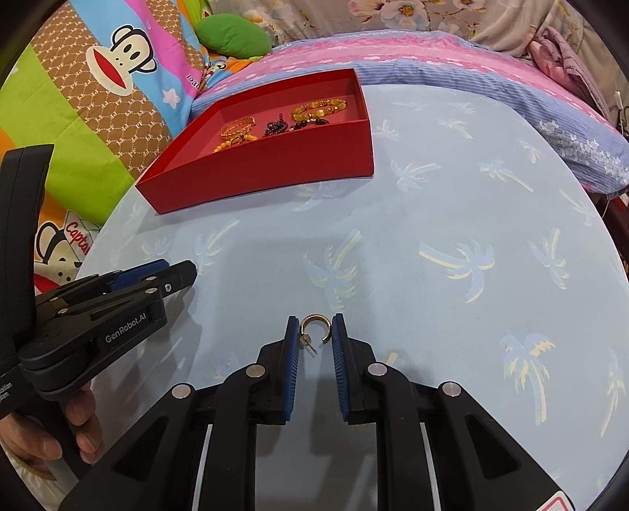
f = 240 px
The camera is separated from the spot at (195,136) by 11.5 in.
Taking depth into account, the spot at (343,137) and the spot at (330,254) are 3.4 in apart.
Relative to the camera, the spot at (341,186) sits at a depth of 7.4 in.
Comparing how far the spot at (448,117) and the spot at (330,254) are from the camera, the farther is the spot at (448,117).
